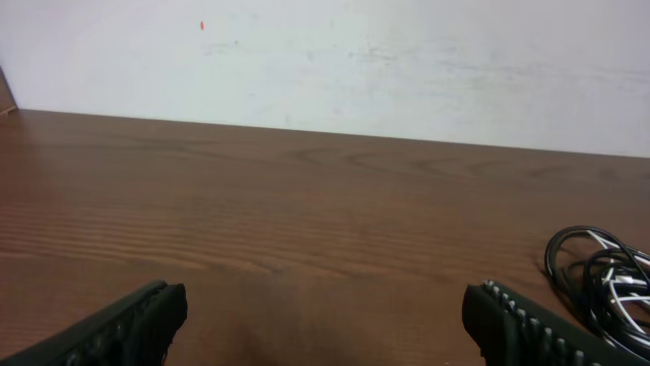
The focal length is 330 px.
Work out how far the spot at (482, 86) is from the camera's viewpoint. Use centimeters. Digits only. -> 57.6
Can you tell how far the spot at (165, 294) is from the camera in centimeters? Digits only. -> 8.4
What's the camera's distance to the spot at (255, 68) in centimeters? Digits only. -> 55.7
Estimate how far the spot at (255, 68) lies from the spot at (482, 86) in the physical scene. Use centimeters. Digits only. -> 39.6
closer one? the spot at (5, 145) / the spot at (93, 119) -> spot at (5, 145)
